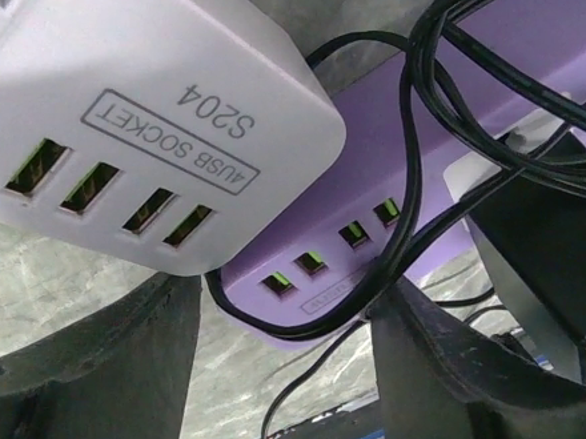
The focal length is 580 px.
### Compared with pixel 378,190, is the white power strip at 12,51 closer to the camera? (yes/no)
yes

### How much depth separates pixel 450,411 from pixel 217,237?
5.0 centimeters

### Say whether pixel 29,390 is located less than 3 centimeters from the camera that shot this. (yes/no)
no

### The white power strip at 12,51 and pixel 217,237: distance?
5.4 centimeters

### From the camera's viewpoint, is pixel 272,318 closer in than pixel 537,60? (yes/no)
no

### Depth to pixel 573,228, please.
12.6 centimeters

### what is distance between pixel 272,318 and pixel 537,60
8.7 centimeters

### Give the 3D distance separating pixel 378,190 and pixel 29,390.
8.2 centimeters

